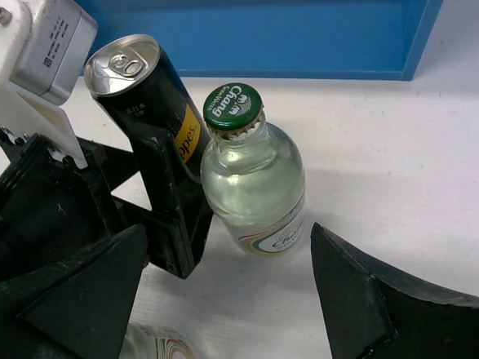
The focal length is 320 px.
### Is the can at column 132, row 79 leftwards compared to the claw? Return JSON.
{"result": true}

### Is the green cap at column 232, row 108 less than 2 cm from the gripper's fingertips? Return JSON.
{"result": false}

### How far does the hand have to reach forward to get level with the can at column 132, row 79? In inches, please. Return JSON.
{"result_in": 3.7}

